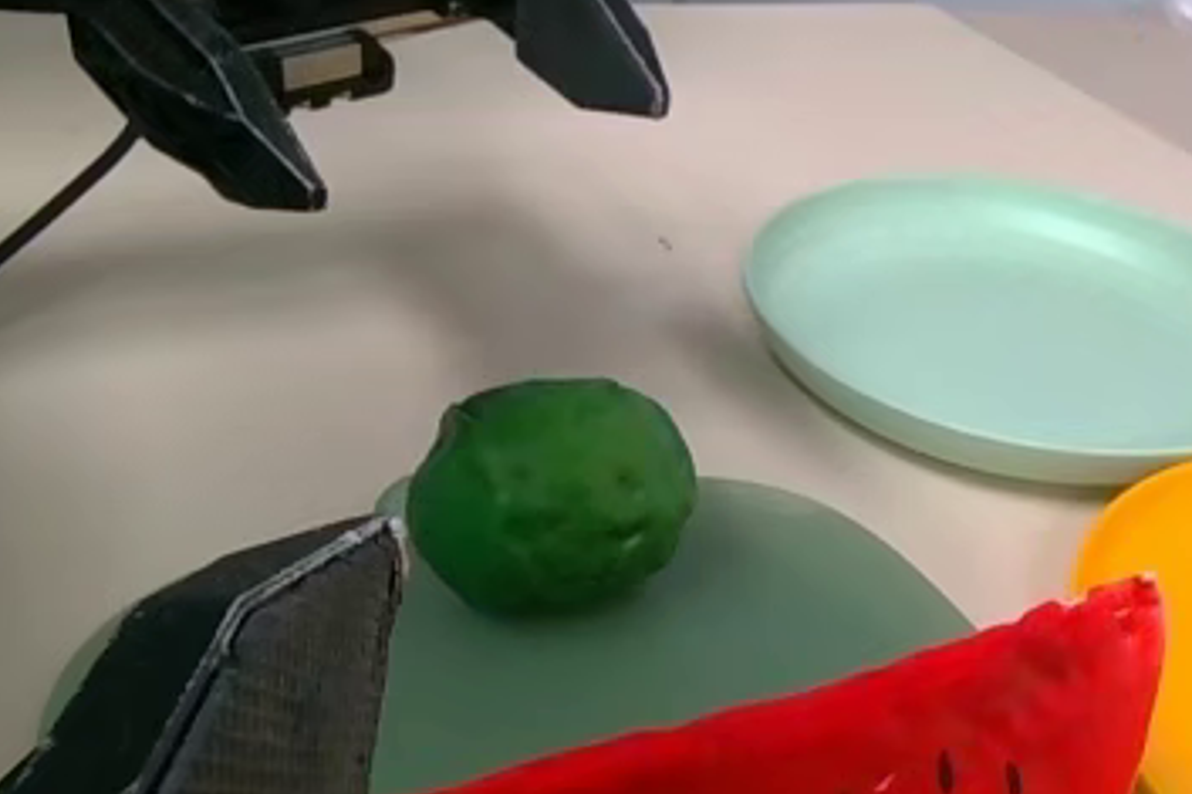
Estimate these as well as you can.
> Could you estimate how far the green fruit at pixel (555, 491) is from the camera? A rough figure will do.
12 in
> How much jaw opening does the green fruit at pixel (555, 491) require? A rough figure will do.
3 in
